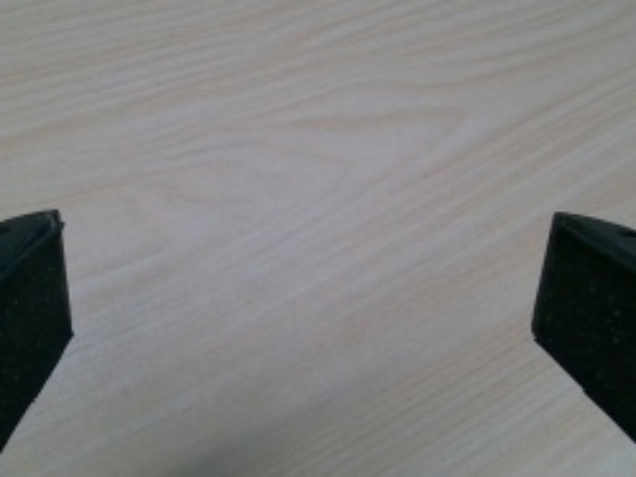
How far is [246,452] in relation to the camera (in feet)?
0.45

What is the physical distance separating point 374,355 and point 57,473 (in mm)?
88

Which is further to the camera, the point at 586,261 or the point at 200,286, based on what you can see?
the point at 200,286

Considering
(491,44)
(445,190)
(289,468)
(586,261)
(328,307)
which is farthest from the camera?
(491,44)

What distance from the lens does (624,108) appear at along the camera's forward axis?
0.24 metres

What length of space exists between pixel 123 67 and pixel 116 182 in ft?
0.17

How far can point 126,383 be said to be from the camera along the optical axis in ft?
0.46

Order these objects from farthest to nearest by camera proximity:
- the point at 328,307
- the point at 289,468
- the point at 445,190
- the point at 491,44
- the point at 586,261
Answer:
the point at 491,44 > the point at 445,190 > the point at 328,307 > the point at 289,468 > the point at 586,261

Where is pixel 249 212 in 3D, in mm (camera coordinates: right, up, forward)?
(-22, 8, 176)

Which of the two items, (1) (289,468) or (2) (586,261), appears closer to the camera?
(2) (586,261)

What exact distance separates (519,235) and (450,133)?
0.05 metres

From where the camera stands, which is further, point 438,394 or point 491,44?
point 491,44

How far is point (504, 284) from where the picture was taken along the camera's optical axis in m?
0.18

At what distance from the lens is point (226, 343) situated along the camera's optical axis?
0.498 ft

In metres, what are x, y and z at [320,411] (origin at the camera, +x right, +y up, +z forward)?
(0.000, -0.046, 0.148)

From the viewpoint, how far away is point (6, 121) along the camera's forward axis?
0.17 meters

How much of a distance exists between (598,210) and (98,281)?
0.17 meters

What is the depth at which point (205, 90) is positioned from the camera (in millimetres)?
199

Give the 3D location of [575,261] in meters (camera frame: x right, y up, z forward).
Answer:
(0.041, -0.004, 0.092)

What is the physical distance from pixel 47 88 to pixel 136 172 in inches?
1.92

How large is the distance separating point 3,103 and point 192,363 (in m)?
0.11

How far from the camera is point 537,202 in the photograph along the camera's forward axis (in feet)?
0.67

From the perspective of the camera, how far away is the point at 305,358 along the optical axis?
0.15m
